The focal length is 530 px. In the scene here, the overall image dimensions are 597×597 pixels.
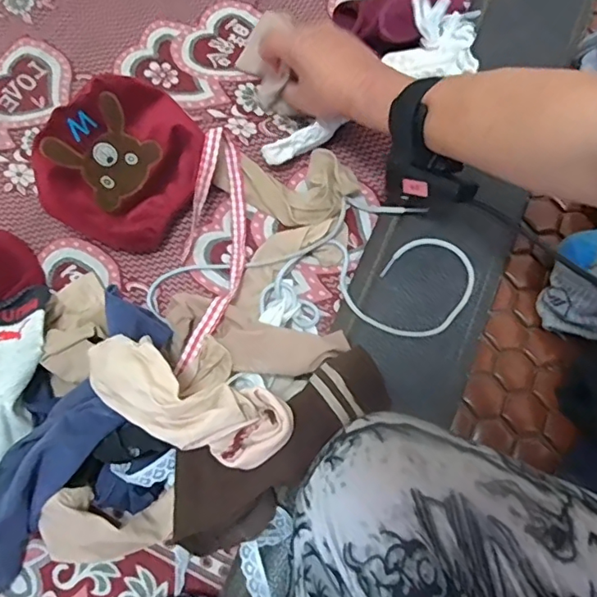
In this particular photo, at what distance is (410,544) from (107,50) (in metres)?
0.566

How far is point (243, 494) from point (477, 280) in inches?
10.01

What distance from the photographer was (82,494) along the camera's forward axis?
383 millimetres

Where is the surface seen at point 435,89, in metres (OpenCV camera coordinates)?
(0.096, -0.146, 0.369)

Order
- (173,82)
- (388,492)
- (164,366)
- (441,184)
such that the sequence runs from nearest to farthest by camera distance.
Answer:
(388,492) < (164,366) < (441,184) < (173,82)

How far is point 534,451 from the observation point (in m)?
0.412

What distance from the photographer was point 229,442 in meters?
0.345

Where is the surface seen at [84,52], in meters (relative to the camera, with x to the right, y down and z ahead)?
(-0.233, -0.269, 0.577)

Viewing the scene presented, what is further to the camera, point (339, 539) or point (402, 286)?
point (402, 286)

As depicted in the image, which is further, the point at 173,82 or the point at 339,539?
the point at 173,82

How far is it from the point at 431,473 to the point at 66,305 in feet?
1.071

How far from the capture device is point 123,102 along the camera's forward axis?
0.487 meters

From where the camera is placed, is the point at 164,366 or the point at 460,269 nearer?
the point at 164,366

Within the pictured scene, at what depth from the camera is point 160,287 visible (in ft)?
1.554

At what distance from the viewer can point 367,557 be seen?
29.3 cm

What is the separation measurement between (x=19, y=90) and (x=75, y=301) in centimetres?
27.1

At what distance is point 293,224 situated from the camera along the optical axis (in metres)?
0.479

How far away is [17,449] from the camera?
1.298ft

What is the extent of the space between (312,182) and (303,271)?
0.082 m

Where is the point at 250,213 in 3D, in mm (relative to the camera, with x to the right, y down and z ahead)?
(-46, -81, 503)

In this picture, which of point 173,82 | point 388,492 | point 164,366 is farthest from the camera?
point 173,82

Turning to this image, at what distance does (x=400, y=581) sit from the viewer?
284mm

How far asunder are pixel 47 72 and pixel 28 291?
279 mm
